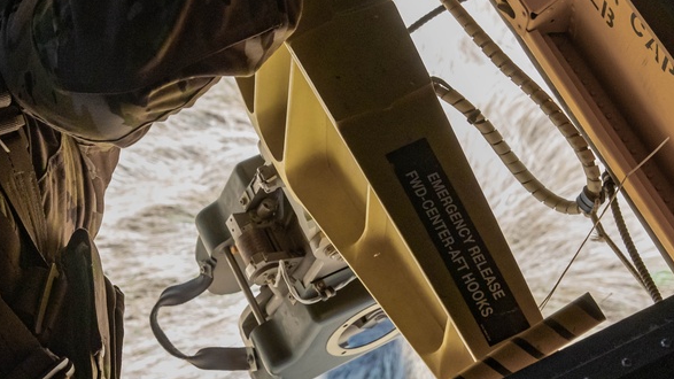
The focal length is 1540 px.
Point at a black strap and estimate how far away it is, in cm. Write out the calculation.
Position in the image: (18, 183)
Edge pixels: (1, 137), (40, 252)
Size in pixels = √((40 − 1)² + (252 − 137)²) = 121 px
Actual size ≈ 12.0 cm
Depth = focal length × actual size / size in pixels = 1540 × 12.0 / 121 = 152.7 cm
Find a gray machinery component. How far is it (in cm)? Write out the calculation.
Position in the image: (285, 283)
Edge pixels: (227, 182), (335, 365)
Size in pixels = √((335 − 227)² + (365 − 182)²) = 212 px
Actual size ≈ 27.6 cm
Depth = focal length × actual size / size in pixels = 1540 × 27.6 / 212 = 200.5 cm
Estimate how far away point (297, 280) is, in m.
1.957
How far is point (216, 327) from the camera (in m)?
2.705
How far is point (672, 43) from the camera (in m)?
1.436
